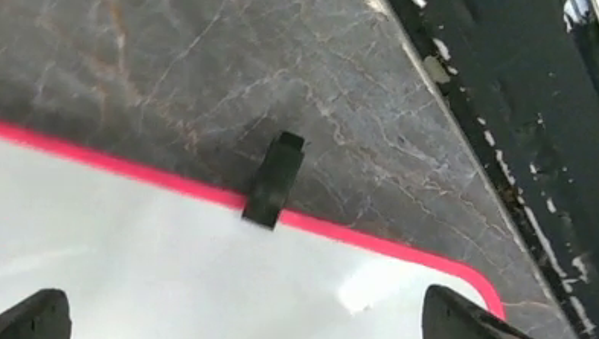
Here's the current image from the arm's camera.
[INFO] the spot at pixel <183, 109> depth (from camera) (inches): 10.1
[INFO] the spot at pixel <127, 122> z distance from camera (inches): 10.3
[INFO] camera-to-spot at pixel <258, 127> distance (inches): 10.2
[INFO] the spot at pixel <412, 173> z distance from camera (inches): 10.5
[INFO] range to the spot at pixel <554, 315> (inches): 11.9
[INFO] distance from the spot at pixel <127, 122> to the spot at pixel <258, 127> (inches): 2.1
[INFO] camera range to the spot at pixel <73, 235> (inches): 9.1
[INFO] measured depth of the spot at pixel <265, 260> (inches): 9.2
